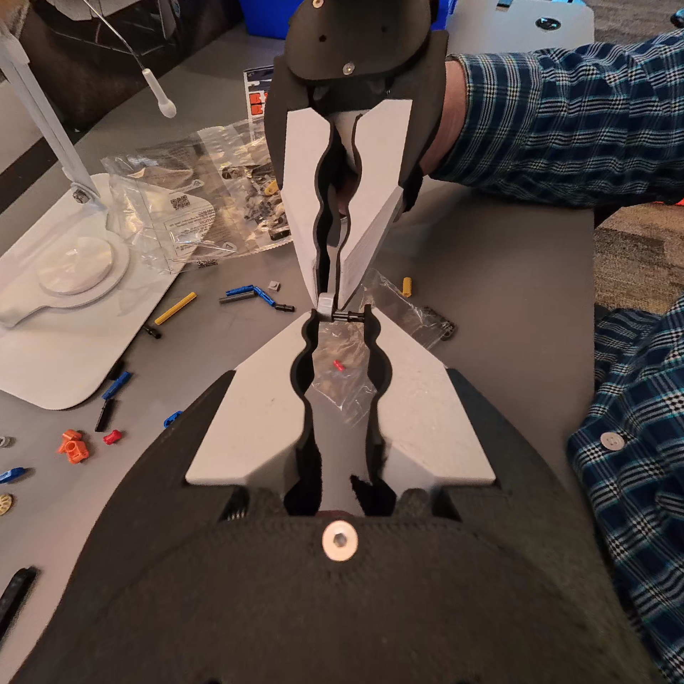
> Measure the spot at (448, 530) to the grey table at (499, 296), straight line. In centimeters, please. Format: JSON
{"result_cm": 24.0}
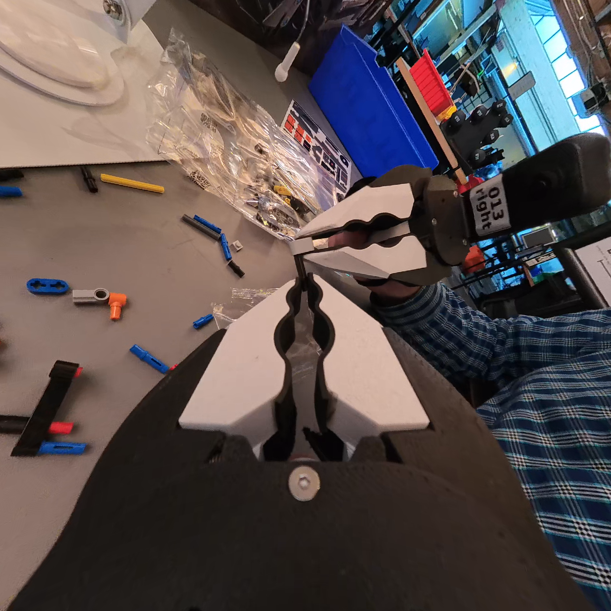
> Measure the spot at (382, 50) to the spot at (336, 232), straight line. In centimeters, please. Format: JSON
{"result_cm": 514.6}
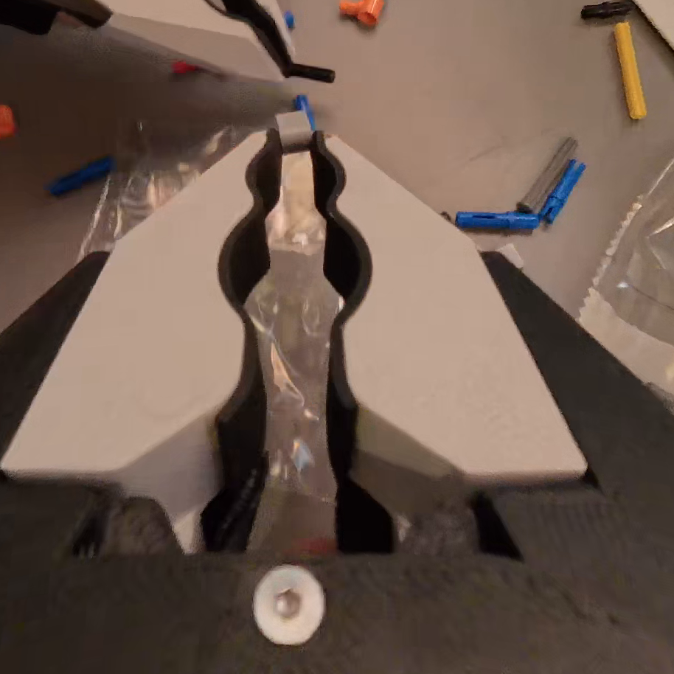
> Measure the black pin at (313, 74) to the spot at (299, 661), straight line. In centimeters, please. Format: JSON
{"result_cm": 17.8}
